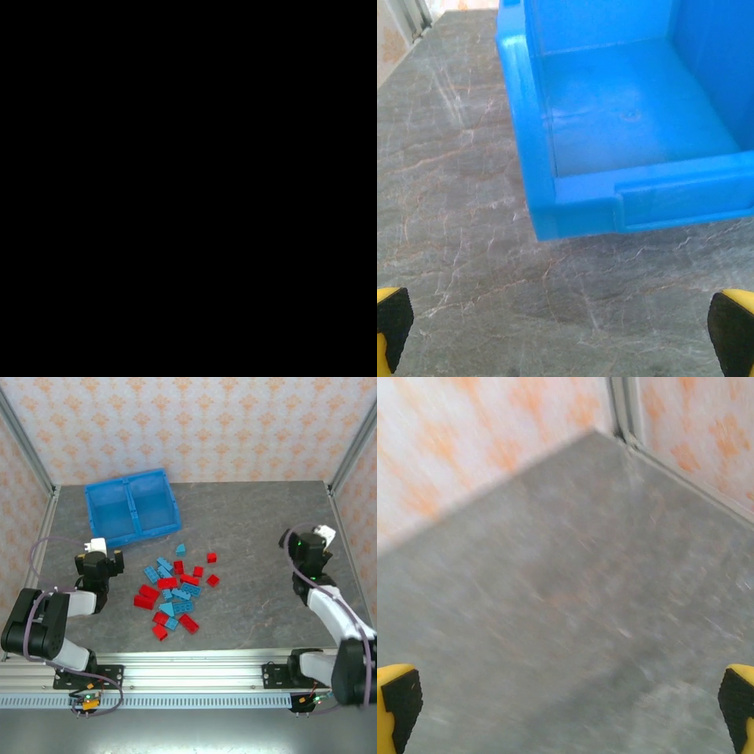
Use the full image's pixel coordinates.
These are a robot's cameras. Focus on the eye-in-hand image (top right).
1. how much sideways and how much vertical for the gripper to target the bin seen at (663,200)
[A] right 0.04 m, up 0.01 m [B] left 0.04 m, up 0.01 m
A
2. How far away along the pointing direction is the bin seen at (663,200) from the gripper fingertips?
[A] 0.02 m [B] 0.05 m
B
